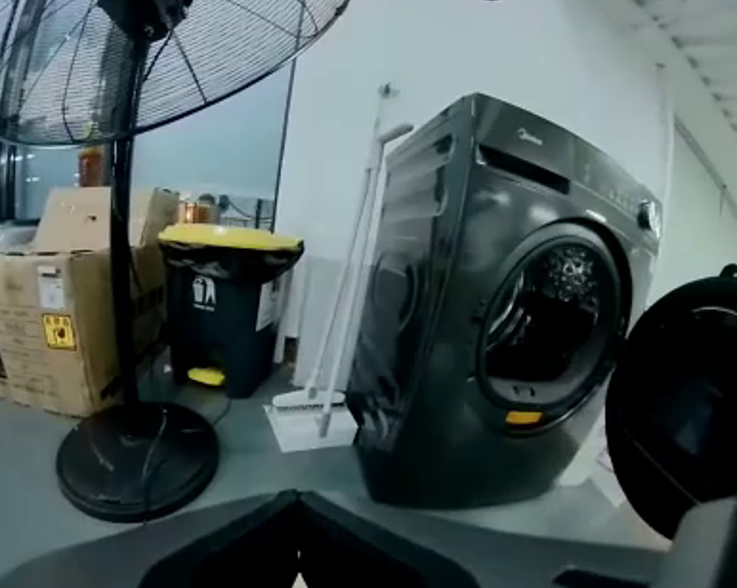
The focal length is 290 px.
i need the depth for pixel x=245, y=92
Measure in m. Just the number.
1.255
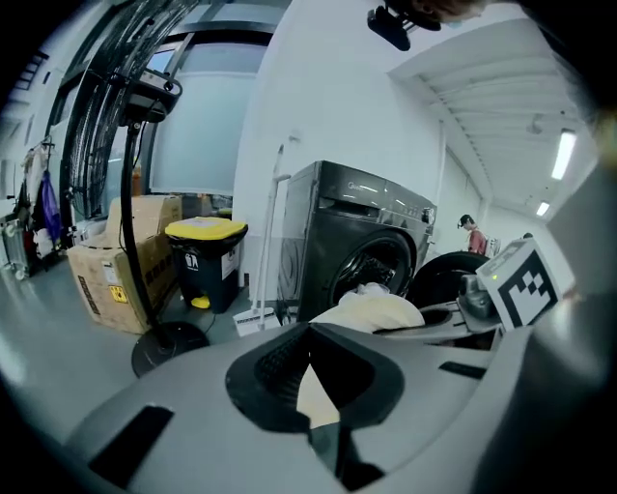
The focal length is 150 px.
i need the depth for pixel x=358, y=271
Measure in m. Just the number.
0.953
